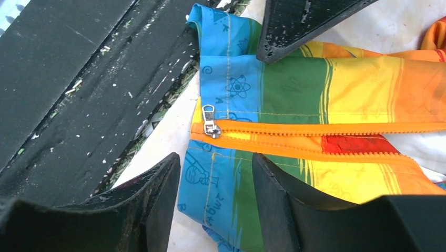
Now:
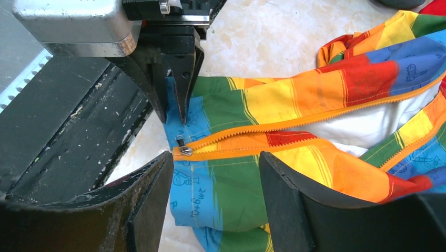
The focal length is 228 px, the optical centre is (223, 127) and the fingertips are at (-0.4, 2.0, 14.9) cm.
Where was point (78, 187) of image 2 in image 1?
[77, 190]
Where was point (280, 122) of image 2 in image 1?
[358, 124]
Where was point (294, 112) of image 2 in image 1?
[386, 113]
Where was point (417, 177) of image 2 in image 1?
out of view
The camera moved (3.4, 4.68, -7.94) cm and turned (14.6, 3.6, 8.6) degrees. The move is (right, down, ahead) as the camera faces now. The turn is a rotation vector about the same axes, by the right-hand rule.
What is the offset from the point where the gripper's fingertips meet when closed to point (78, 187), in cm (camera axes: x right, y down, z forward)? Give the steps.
Match in image 1: (77, 190)
Lens distortion: small
Corrected for the turn = (77, 190) rotated by (-14.6, -3.6, -8.6) degrees = (53, 291)
Parallax in y = 291 - 187 = 104 px
Pixels from centre = 291 - 127 = 164 px
Depth = (focal length × move down - pixels from centre × move ahead) / parallax = (228 × 4.68 - 164 × (-7.94)) / 104 = (1067.04 - (-1302.16)) / 104 = 2369.2 / 104 = 22.8 cm
Right of the camera = (x - centre x) × depth / focal length = (78 - 223) × 22.8 / 228 = -14.5 cm
Down from the camera = (y - centre y) × depth / focal length = (187 - 127) × 22.8 / 228 = 6.0 cm
From the fingertips = (right, down, depth) - fingertips = (-14.5, 6.0, 22.8) - (-0.4, 2.0, 14.9) = (-14.1, 4.0, 7.9) cm
If I closed now, would that point be between the fingertips? no
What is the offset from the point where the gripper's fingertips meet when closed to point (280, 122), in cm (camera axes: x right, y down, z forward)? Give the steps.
Match in image 1: (358, 124)
Lens distortion: small
Corrected for the turn = (358, 124) rotated by (-14.6, -3.6, -8.6) degrees = (344, 163)
Parallax in x = 344 - 280 = 64 px
Pixels from centre = 344 - 223 = 121 px
Depth = (focal length × move right - pixels from centre × move ahead) / parallax = (228 × 3.4 - 121 × (-7.94)) / 64 = (775.2 - (-960.74)) / 64 = 1735.94 / 64 = 27.1 cm
Right of the camera = (x - centre x) × depth / focal length = (280 - 223) × 27.1 / 228 = 6.8 cm
Down from the camera = (y - centre y) × depth / focal length = (122 - 127) × 27.1 / 228 = -0.6 cm
From the fingertips = (right, down, depth) - fingertips = (6.8, -0.6, 27.1) - (-0.4, 2.0, 14.9) = (7.2, -2.6, 12.2) cm
If I closed now, would that point be between the fingertips? no
